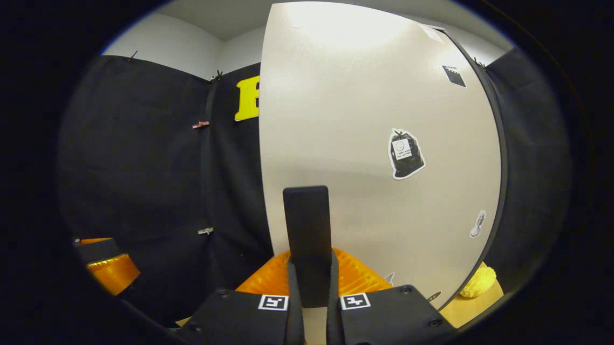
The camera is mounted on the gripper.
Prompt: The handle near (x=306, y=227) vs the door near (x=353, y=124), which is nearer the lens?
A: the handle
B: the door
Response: A: the handle

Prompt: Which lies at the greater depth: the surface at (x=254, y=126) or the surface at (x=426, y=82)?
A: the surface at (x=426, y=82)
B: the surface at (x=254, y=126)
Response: B: the surface at (x=254, y=126)

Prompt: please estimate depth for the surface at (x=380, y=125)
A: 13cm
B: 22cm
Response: A: 13cm

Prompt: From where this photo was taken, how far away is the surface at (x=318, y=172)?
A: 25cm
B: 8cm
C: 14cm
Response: C: 14cm

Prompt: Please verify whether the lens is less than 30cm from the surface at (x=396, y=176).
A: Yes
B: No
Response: A: Yes

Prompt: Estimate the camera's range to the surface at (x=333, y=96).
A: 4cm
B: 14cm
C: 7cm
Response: B: 14cm

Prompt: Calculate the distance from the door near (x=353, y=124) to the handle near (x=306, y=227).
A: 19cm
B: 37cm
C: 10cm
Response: C: 10cm

